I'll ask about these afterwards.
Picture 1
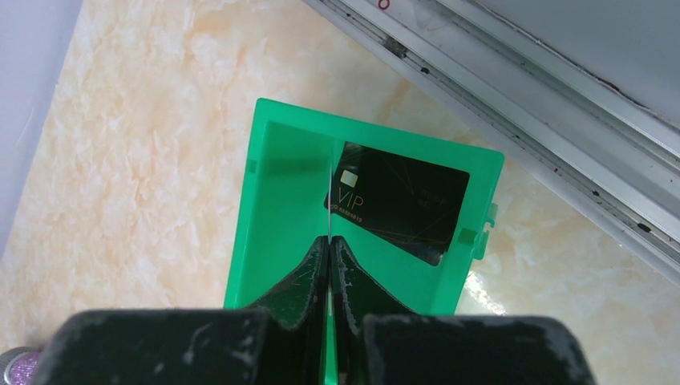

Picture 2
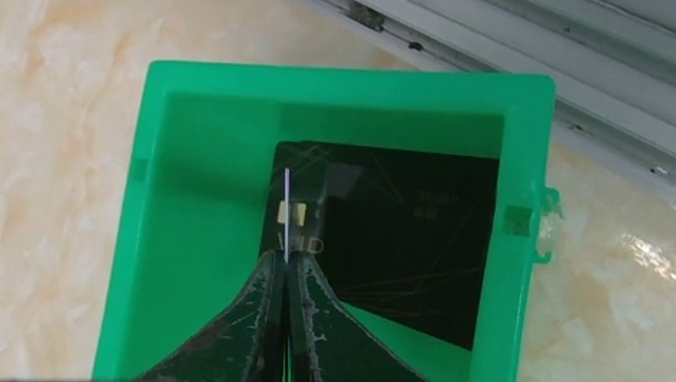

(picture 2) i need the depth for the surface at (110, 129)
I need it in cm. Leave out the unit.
29.3
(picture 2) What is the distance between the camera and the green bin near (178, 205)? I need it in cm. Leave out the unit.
19.8
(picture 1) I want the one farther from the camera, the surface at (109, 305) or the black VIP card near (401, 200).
surface at (109, 305)
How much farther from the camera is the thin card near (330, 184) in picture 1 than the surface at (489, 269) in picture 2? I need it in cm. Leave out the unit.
9.1
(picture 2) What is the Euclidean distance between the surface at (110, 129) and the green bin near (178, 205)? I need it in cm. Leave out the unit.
11.7
